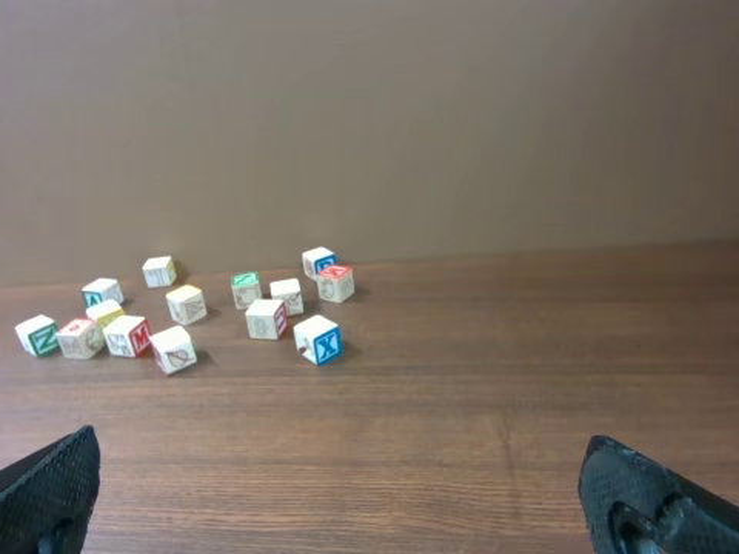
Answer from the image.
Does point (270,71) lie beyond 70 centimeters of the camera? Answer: No
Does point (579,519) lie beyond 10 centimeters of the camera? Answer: Yes
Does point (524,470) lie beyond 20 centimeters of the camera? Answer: Yes
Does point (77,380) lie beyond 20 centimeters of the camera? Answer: Yes
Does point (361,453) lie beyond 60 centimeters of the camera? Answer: No
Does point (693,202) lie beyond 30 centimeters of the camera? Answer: Yes
